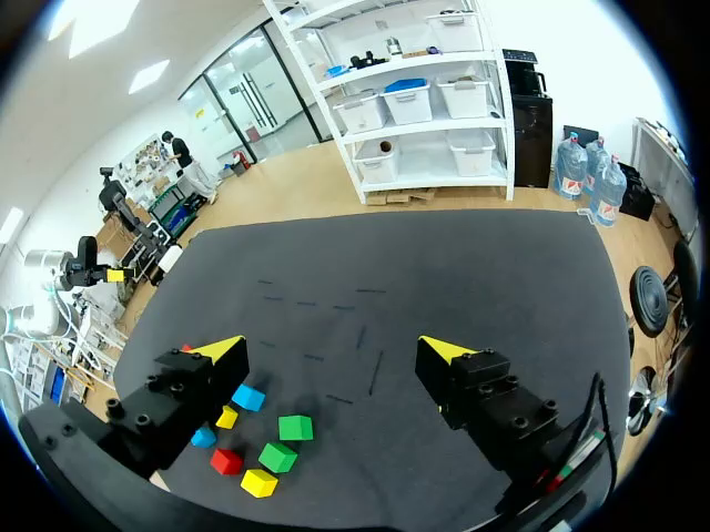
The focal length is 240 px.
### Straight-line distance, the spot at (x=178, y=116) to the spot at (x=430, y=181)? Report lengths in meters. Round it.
5.0m

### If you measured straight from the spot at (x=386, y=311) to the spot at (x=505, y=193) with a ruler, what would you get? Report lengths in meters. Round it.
1.5m

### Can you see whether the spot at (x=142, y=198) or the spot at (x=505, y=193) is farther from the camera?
the spot at (x=142, y=198)

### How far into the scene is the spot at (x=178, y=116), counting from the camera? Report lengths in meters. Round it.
3.3m

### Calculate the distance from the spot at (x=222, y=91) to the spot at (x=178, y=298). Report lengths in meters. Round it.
4.2m

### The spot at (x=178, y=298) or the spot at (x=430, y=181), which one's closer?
the spot at (x=178, y=298)

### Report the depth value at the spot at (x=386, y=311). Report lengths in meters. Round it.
0.3m

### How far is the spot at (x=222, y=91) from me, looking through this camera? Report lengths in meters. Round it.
2.9m

